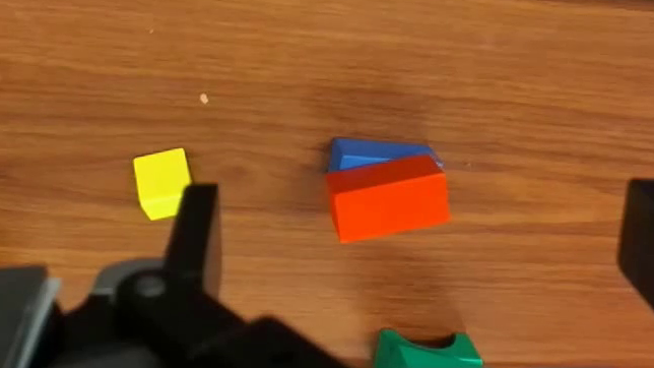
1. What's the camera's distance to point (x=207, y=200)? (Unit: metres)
0.145
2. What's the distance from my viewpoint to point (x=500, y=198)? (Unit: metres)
0.478
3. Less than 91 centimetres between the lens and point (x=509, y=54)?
yep
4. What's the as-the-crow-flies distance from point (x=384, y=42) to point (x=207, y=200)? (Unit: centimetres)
29.8
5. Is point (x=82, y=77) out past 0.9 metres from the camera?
nope
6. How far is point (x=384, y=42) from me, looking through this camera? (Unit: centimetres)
42.5
